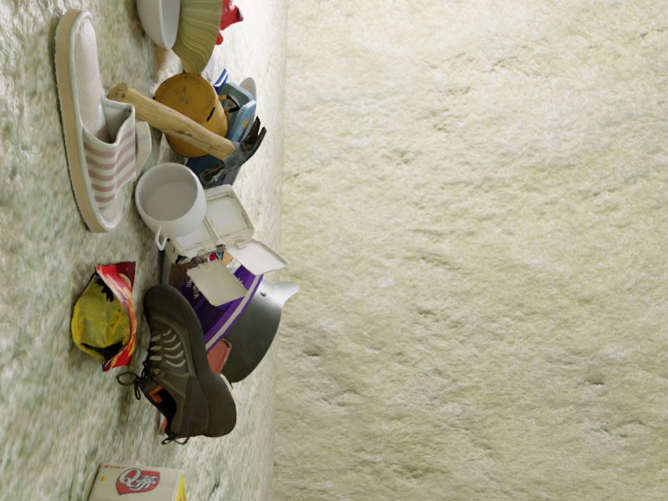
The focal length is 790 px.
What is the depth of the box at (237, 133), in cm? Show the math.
Opposite edges: (249, 77), (209, 188)
Actual size ≈ 19.0 cm
Size in the image = √((249 − 209)² + (188 − 77)²) = 118 px
Depth = focal length × actual size / size in the image = 790 × 19.0 / 118 = 127.2 cm
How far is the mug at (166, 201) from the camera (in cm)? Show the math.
Opposite edges: (152, 166), (190, 233)
Actual size ≈ 10.6 cm
Size in the image = √((190 − 152)² + (233 − 166)²) = 77 px
Depth = focal length × actual size / size in the image = 790 × 10.6 / 77 = 108.8 cm
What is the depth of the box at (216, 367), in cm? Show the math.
Opposite edges: (226, 341), (226, 433)
Actual size ≈ 15.2 cm
Size in the image = 433 − 341 = 92 px
Depth = focal length × actual size / size in the image = 790 × 15.2 / 92 = 130.5 cm
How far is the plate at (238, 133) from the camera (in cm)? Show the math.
Opposite edges: (234, 83), (231, 185)
Actual size ≈ 17.6 cm
Size in the image = √((234 − 231)² + (185 − 83)²) = 102 px
Depth = focal length × actual size / size in the image = 790 × 17.6 / 102 = 136.3 cm
